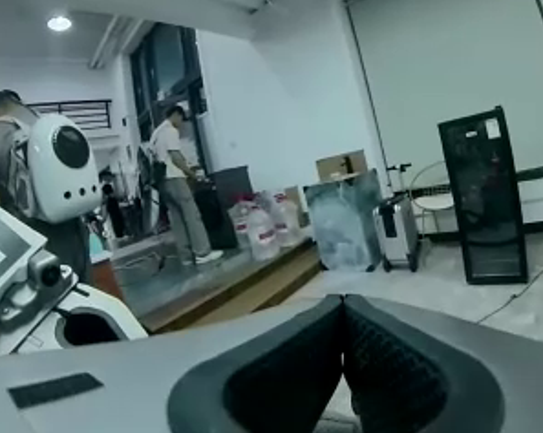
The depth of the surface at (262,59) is 3.101 m.
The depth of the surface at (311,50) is 2.595 m.
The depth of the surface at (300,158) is 3.126 m.
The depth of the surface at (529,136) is 1.591 m.
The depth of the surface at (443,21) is 1.743 m.
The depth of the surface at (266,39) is 2.963 m.
